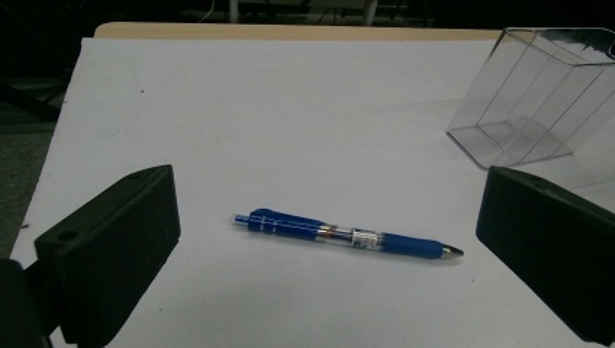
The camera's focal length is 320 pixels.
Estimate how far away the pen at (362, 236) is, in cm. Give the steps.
Physical span ~ 15.3 cm
Edges: (234, 215), (463, 254)
Span in pixels = sqrt((463 - 234)**2 + (254 - 215)**2) = 232 px
Distance from the camera = focal length * physical span / span in pixels = 320 * 15.3 / 232 = 21.1 cm
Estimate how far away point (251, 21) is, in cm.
198.0
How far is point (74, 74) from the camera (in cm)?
29.1
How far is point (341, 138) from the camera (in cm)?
28.4
